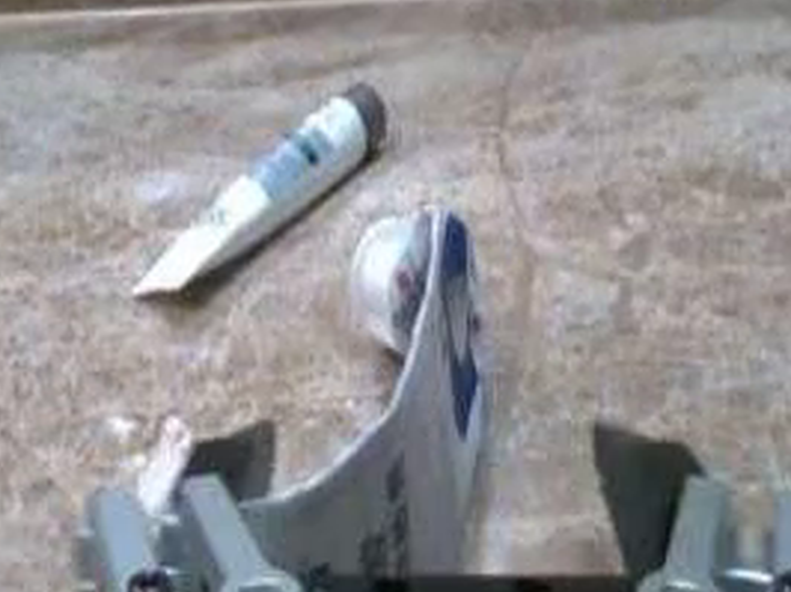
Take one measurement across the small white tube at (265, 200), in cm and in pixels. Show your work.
Real span ≈ 10.9 cm
Edges: (154, 297), (379, 103)
Span in the image = √((379 - 154)² + (297 - 103)²) = 297 px
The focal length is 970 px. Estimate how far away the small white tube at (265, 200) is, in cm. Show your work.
Depth = focal length · real span / span in the image = 970 · 10.9 / 297 = 35.6 cm
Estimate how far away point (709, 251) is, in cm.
31.6
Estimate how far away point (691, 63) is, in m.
0.432
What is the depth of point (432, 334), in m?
0.222
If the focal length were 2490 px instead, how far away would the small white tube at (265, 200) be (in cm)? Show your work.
Depth = focal length · real span / span in the image = 2490 · 10.9 / 297 = 91.4 cm
